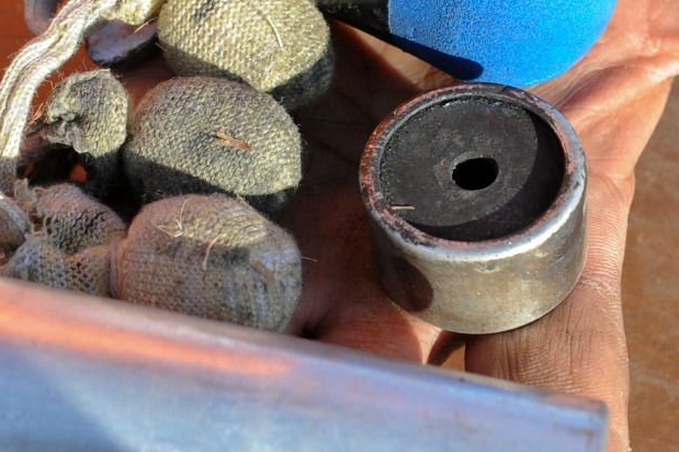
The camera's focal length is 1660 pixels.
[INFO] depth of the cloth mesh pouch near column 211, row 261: 26.9 cm
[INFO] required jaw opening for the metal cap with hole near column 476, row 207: 3.7 cm
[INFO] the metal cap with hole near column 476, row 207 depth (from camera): 28.2 cm
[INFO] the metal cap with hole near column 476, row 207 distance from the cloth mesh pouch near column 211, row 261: 4.7 cm
